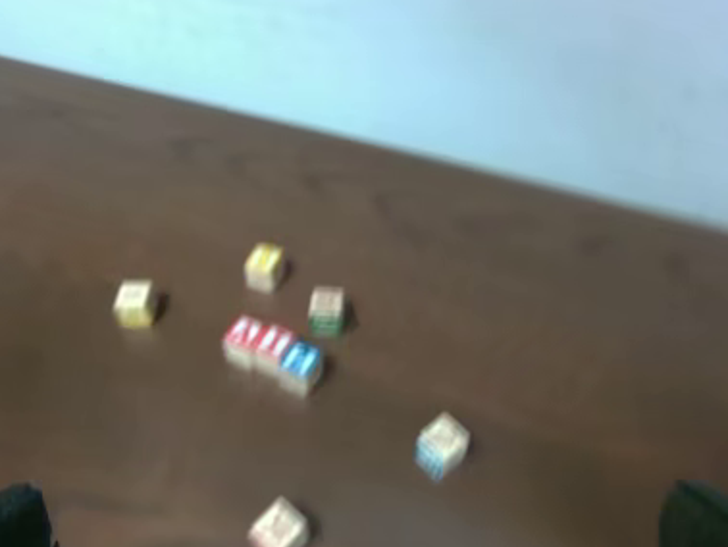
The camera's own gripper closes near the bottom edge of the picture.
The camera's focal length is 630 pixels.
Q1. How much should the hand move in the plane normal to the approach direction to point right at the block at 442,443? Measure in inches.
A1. The gripper should go 3.0 in right and 9.6 in down.

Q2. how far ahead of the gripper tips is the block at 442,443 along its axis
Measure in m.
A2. About 0.337 m, forward only.

